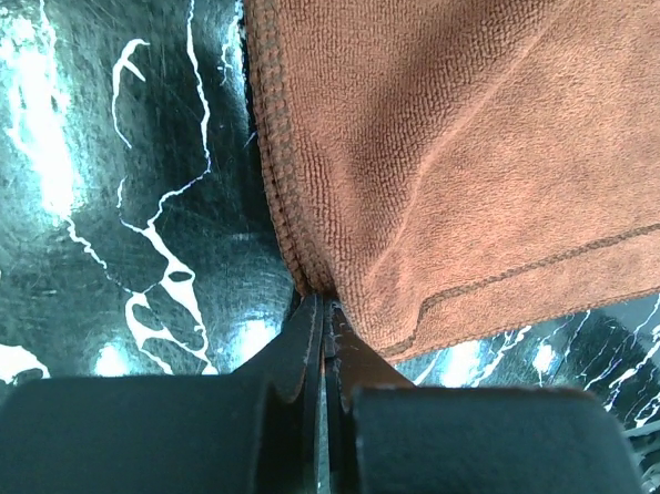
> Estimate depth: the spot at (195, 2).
Close to 10.6 centimeters.
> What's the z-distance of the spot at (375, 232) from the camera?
Somewhere near 14.1 centimeters.
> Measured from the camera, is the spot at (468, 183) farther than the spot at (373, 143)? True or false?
True.
